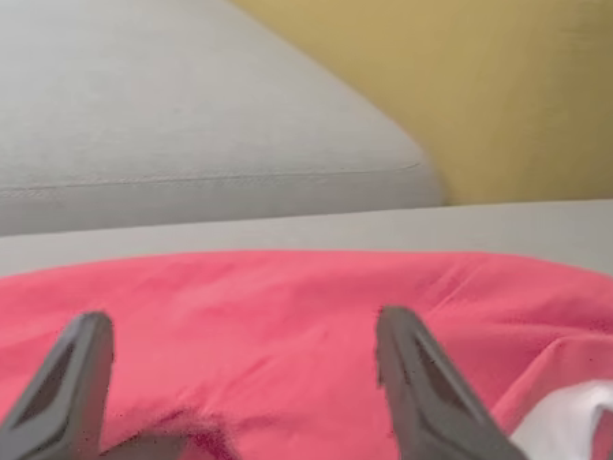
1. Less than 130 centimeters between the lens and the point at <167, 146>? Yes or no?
Yes
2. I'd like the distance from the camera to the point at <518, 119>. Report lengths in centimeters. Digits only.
69.2
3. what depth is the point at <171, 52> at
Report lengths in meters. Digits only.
0.792
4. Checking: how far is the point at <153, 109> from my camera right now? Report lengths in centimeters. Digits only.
64.8
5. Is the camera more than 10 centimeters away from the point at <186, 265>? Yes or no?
Yes
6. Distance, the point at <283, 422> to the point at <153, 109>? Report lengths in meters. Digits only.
0.498
